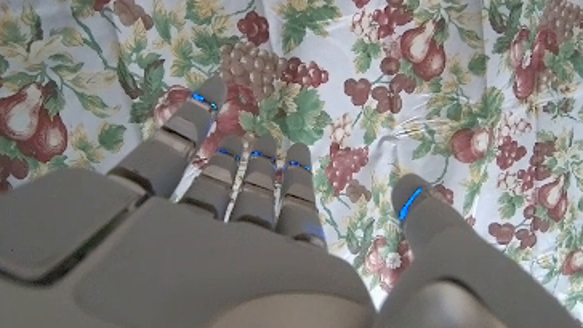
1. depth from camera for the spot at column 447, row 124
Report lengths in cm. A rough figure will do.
58
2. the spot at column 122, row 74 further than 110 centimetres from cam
no
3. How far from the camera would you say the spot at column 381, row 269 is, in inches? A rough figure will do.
26
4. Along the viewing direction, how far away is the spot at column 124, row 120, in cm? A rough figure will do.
47
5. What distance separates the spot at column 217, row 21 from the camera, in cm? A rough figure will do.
48
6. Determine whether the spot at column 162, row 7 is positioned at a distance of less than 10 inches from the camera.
no
